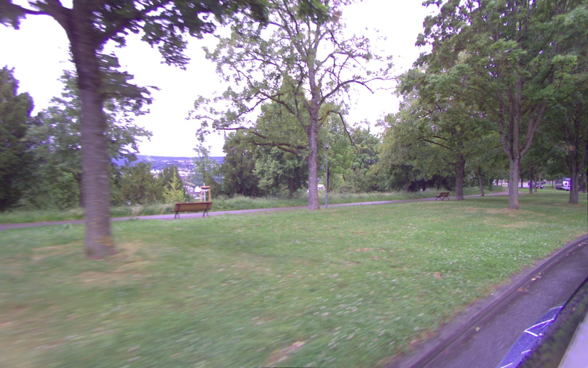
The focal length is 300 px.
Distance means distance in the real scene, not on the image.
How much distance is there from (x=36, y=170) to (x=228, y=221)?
1277 centimetres

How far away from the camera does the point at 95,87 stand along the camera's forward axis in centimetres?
424

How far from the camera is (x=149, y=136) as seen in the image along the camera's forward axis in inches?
758

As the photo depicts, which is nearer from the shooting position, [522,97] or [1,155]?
[522,97]

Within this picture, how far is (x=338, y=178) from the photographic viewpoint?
4154cm

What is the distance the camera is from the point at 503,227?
8735 millimetres

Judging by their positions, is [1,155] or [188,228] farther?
[1,155]

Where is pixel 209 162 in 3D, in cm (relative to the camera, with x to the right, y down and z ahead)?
(-534, -112, 2021)

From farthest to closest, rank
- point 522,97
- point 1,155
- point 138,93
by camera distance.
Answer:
point 1,155 → point 522,97 → point 138,93

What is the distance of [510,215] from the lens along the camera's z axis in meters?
11.7

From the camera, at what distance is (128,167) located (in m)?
18.2

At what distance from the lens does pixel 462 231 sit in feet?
26.0

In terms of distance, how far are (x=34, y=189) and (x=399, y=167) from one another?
3146 cm

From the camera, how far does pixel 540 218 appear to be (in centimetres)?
1083

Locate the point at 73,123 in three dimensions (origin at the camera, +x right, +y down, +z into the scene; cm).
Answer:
(-798, -201, 1123)

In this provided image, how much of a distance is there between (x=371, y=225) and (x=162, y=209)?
12669 mm

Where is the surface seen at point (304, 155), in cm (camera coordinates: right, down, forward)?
(63, -106, 1340)

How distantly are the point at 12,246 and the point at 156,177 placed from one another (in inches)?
1461

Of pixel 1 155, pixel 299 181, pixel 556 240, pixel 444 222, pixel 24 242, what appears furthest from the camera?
pixel 299 181

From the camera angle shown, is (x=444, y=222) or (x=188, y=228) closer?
(x=188, y=228)

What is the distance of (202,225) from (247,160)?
2619 centimetres

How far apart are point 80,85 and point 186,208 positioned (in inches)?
421

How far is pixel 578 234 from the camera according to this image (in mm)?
7884
